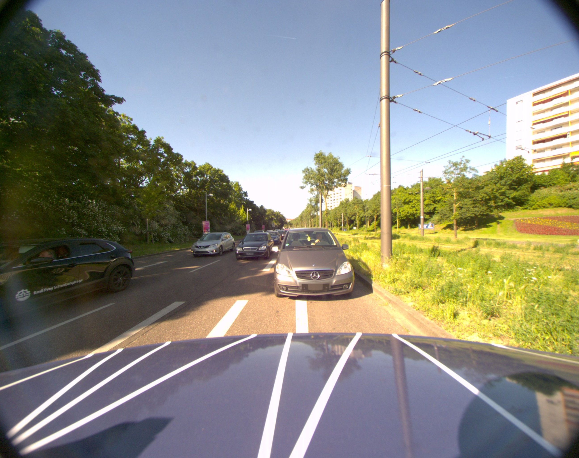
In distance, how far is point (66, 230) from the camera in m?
13.2

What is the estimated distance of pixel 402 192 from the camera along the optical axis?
50.3m

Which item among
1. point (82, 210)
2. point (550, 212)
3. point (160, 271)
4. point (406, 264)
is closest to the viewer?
point (406, 264)

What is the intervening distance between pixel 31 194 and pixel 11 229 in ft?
7.24

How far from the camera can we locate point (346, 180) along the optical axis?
17002 mm

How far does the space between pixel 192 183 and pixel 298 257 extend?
2771cm

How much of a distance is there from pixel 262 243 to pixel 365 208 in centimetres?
4212

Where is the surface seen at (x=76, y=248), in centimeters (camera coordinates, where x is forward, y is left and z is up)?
(478, 503, -41)

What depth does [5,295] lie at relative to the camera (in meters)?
3.37

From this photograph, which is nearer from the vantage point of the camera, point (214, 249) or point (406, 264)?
point (406, 264)

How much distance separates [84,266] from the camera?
461 cm

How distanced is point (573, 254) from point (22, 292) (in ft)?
66.0

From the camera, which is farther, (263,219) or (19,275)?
(263,219)

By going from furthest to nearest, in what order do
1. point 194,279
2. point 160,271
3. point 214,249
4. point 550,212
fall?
point 550,212 → point 214,249 → point 160,271 → point 194,279

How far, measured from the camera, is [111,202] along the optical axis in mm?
18010

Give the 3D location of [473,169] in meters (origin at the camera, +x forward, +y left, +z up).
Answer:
(17.63, -15.89, 5.33)

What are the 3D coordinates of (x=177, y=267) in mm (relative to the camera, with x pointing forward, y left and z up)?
(9723, 5411, -1732)

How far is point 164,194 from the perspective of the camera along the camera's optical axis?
19.6 meters

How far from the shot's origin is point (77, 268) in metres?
4.55

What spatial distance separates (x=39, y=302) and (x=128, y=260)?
2.24 m

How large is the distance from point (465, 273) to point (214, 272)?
27.9 feet

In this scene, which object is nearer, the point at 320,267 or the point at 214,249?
the point at 320,267

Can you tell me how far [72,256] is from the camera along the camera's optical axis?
4.63 metres
